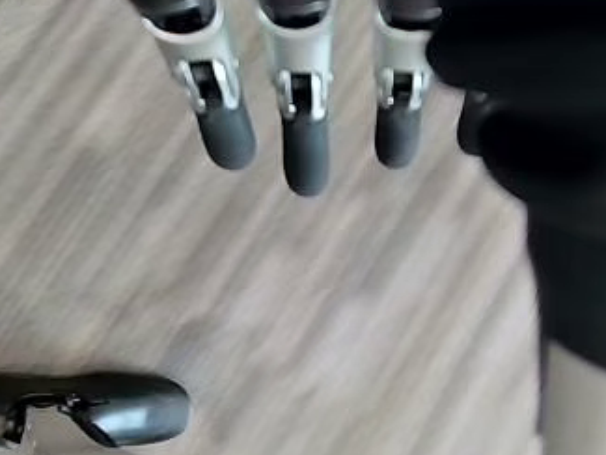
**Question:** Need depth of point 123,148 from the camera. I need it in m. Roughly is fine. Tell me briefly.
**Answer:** Along the camera's viewing axis, point 123,148 is 0.60 m out.

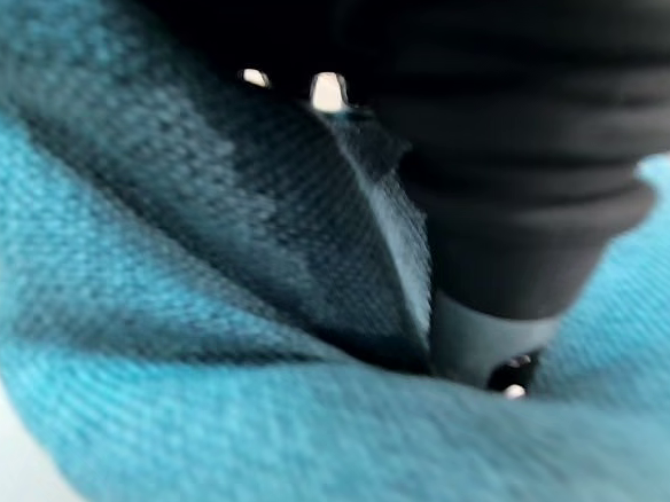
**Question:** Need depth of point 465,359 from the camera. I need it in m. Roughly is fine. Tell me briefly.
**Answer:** Along the camera's viewing axis, point 465,359 is 0.08 m out.

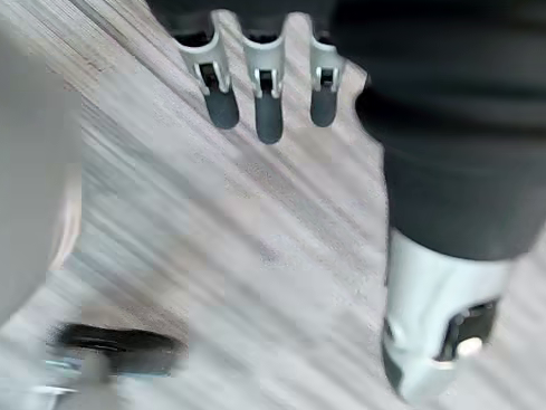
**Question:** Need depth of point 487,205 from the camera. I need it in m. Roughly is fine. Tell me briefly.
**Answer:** Along the camera's viewing axis, point 487,205 is 0.05 m out.

